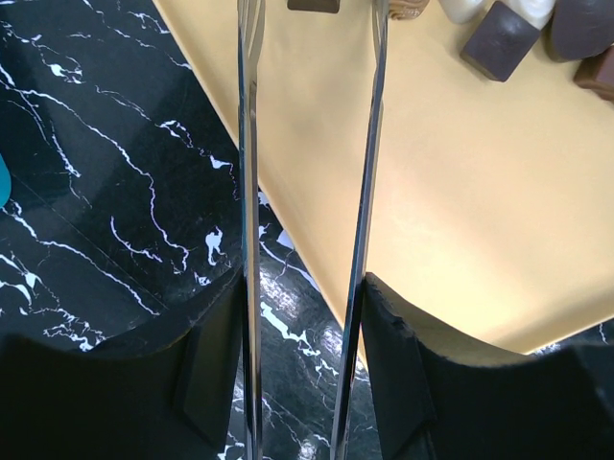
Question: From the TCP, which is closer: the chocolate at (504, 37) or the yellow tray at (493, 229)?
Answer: yellow tray

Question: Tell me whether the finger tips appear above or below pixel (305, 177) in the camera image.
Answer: below

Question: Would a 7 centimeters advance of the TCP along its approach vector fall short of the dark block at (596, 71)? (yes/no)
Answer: yes

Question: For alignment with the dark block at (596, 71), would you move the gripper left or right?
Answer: right

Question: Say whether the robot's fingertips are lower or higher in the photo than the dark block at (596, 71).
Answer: lower

